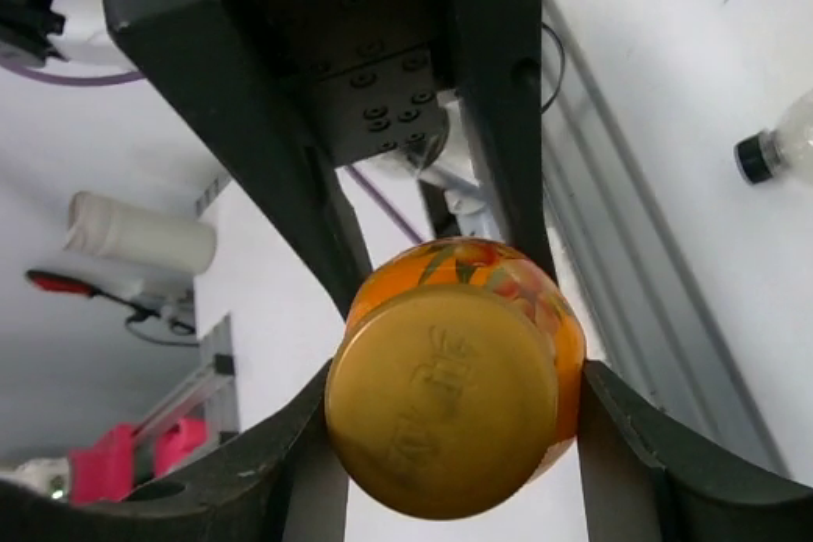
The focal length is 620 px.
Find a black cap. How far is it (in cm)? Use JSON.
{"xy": [751, 153], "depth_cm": 37.5}
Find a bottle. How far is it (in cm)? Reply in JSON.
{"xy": [453, 385], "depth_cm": 10.2}
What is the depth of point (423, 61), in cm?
16.9
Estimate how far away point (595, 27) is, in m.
0.531
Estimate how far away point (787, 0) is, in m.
0.418
